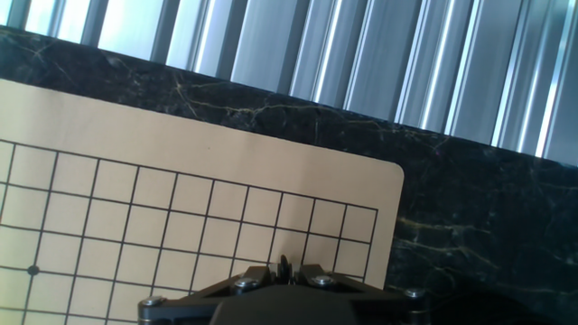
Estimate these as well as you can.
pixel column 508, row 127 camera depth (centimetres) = 30.1
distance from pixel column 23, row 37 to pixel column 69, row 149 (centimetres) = 6.9
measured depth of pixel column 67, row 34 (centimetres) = 24.0
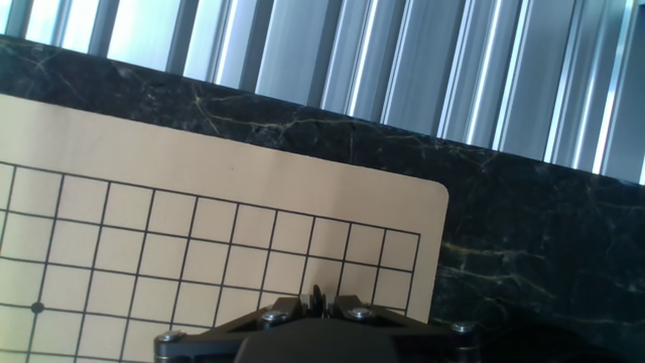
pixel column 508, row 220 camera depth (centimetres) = 29.8
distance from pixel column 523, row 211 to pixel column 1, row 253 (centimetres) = 30.4
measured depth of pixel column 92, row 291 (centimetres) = 24.5
